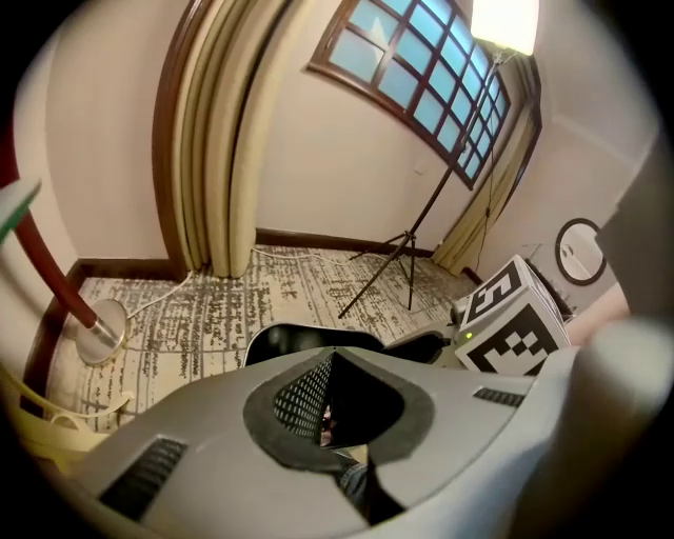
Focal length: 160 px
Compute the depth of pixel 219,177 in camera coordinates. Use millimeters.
389mm
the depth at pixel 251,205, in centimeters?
56.3cm
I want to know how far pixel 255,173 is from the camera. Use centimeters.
48.9cm
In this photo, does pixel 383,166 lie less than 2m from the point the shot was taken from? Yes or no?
Yes
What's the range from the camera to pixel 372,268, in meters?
1.163m
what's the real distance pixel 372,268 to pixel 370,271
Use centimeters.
4.1cm
